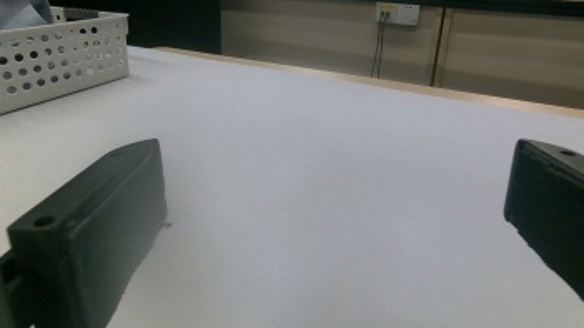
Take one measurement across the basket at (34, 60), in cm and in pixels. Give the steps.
Physical size ≈ 7.7 cm
Edge pixels: (26, 28), (47, 99)
Size in the image = √((47 - 26)² + (99 - 28)²) = 74 px
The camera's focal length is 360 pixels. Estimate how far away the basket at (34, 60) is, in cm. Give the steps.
Depth = focal length · physical size / size in the image = 360 · 7.7 / 74 = 37.5 cm
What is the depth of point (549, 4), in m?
1.184
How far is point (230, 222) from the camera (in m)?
0.230
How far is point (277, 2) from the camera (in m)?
1.642
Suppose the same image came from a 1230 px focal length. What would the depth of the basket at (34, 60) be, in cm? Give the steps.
Depth = focal length · physical size / size in the image = 1230 · 7.7 / 74 = 128.0 cm
